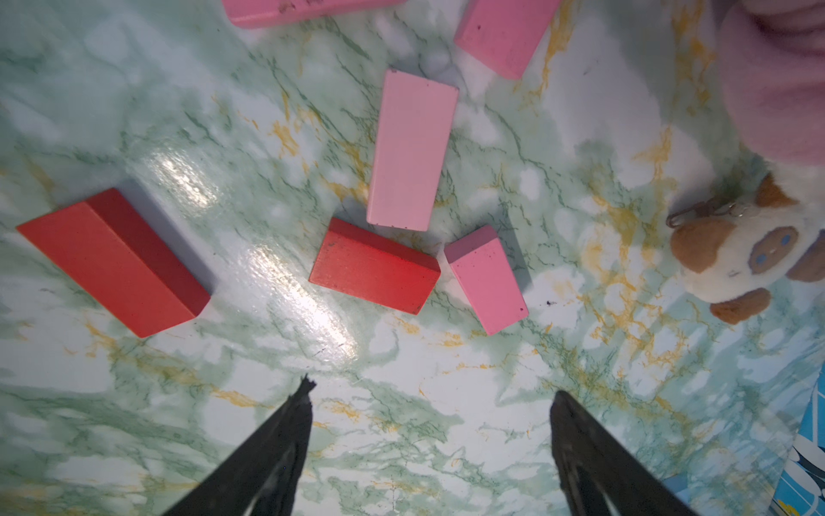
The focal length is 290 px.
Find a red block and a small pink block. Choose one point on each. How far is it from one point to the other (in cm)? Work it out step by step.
Red block: pixel (365, 265), depth ≈ 14.0 cm
Small pink block: pixel (477, 259), depth ≈ 14.9 cm
Offset across the image ≈ 5.6 cm
Depth offset = 14.9 - 14.0 = 0.9 cm
Total distance = √(offset across the image² + depth offset²) = √(5.6² + 0.9²) = 5.7 cm
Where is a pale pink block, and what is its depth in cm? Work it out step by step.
Pixel: (419, 101)
Edge pixels: (376, 145), (444, 157)
Apparent size = √((444 - 376)² + (157 - 145)²) = 69 px
True size ≈ 2.9 cm
Depth = focal length · true size / apparent size = 290 · 2.9 / 69 = 12.2 cm
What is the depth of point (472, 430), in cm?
24.9
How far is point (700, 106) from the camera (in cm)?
15.3
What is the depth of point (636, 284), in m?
0.203
